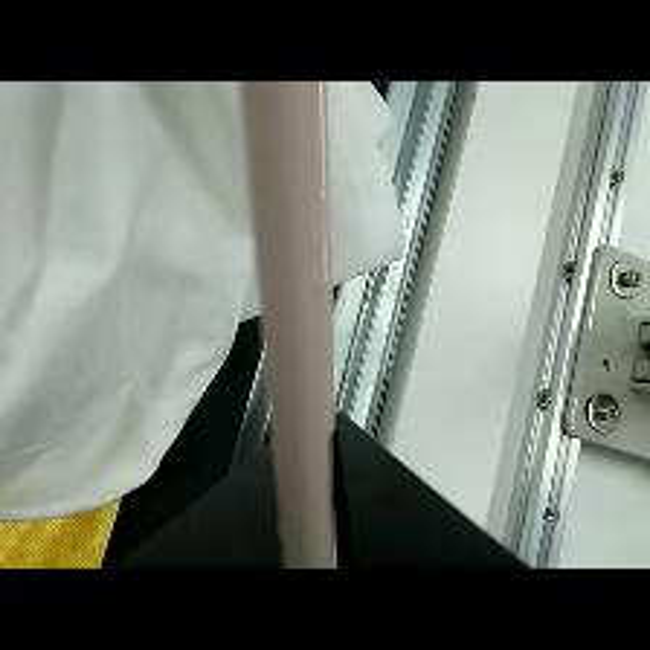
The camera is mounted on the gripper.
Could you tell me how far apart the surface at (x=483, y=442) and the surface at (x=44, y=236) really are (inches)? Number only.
8.6
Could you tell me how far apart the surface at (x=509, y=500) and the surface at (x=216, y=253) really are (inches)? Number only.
7.4
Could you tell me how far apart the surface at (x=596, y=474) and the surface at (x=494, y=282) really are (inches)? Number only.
4.4
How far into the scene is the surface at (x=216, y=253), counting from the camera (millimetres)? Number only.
263
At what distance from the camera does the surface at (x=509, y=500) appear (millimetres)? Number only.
338
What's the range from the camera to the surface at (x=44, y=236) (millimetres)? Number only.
233
